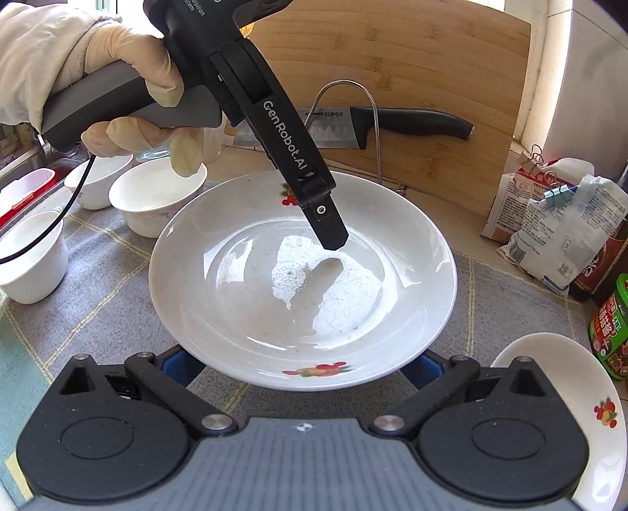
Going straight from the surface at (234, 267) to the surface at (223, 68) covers 0.111 meters.
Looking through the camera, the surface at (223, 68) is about 0.105 meters away.
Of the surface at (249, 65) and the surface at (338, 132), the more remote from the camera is the surface at (338, 132).
